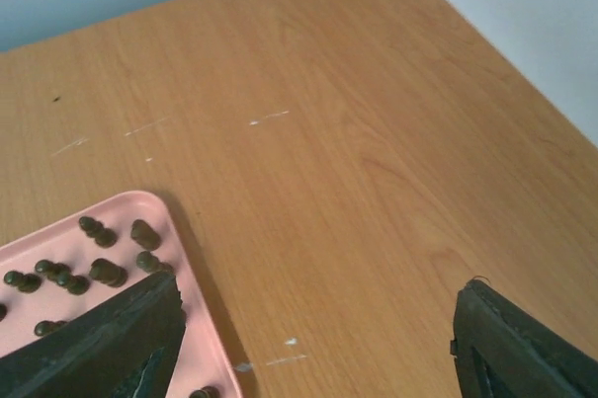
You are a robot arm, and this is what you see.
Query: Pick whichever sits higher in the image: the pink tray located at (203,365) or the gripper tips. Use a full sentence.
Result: In the image, the gripper tips appear higher than the pink tray located at (203,365).
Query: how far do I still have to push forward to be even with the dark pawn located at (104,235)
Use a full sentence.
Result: Looking down the gripper's axis, the fingertips are behind the dark pawn located at (104,235) by 18.2 cm.
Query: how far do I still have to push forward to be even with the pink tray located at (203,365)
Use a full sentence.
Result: Looking down the gripper's axis, the fingertips are behind the pink tray located at (203,365) by 11.6 cm.
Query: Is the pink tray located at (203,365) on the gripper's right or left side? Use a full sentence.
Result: The lateral correction needed for the pink tray located at (203,365) is to the left.
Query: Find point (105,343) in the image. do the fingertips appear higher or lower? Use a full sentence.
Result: In the image, the fingertips appear higher than point (105,343).
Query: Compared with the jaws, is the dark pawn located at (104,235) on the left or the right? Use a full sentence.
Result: With respect to the fingers, the dark pawn located at (104,235) is located on the left.
